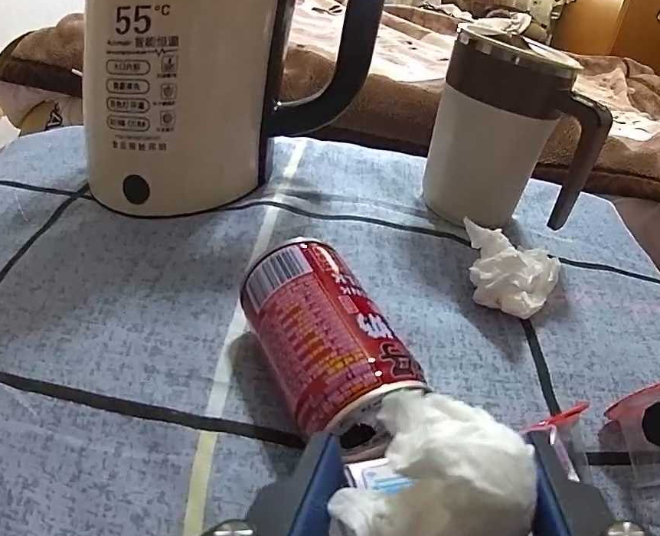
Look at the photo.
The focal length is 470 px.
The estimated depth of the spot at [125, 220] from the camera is 0.289 meters.
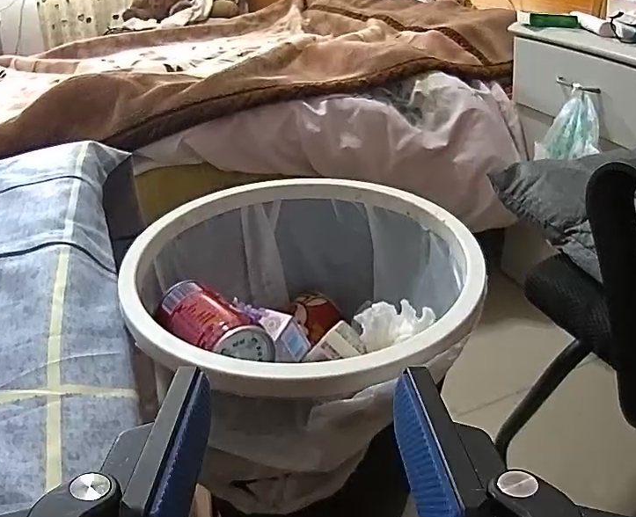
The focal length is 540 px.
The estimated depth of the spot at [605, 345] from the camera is 0.449 meters.
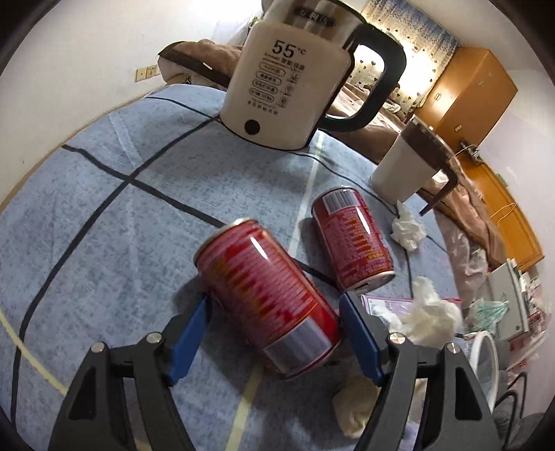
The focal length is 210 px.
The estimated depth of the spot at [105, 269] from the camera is 0.108 meters.
